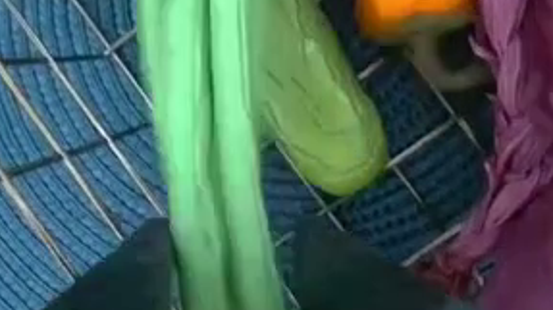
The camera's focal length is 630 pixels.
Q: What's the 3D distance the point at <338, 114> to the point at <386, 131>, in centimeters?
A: About 3.9 centimeters apart.
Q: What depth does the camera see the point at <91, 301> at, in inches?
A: About 2.8 inches from the camera.
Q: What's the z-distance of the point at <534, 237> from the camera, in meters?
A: I'd say 0.157 meters.
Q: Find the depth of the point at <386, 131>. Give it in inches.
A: The depth is 8.2 inches.
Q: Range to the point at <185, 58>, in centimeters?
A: 10.3 centimeters, roughly.
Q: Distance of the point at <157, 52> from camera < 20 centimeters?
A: Yes.
